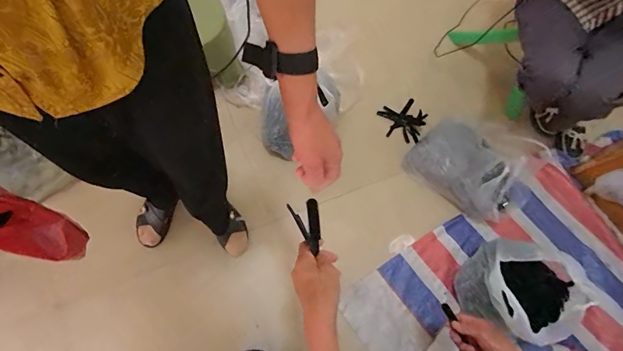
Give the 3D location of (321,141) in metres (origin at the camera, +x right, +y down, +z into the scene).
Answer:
(0.010, -0.038, 0.406)

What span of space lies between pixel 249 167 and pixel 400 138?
1.628 feet

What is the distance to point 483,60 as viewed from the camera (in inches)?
52.65

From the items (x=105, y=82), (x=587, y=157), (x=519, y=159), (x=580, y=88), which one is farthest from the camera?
(x=587, y=157)

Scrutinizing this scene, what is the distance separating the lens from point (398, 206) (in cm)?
114.1

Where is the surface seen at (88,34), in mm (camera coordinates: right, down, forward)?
(-201, -127, 316)

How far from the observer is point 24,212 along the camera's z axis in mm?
557

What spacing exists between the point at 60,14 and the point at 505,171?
1.082m

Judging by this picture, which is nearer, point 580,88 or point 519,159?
point 580,88

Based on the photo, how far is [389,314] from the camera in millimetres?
1028

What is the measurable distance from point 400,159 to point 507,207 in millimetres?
349

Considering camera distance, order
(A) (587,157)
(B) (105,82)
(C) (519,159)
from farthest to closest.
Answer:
(A) (587,157) → (C) (519,159) → (B) (105,82)

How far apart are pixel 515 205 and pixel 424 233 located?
307 mm

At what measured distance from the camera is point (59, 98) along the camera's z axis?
377 mm

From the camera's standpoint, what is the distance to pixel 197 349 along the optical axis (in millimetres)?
1026

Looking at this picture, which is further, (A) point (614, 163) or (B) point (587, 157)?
(B) point (587, 157)

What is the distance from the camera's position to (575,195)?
1.166 metres

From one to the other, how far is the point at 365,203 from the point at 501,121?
1.755 feet

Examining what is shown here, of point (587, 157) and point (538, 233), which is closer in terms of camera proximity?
point (538, 233)

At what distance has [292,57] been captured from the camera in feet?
1.177

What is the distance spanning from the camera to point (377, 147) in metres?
1.211

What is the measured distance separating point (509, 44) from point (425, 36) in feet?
1.109

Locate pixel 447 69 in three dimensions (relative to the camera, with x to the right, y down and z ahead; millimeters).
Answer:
(500, -394, 1394)
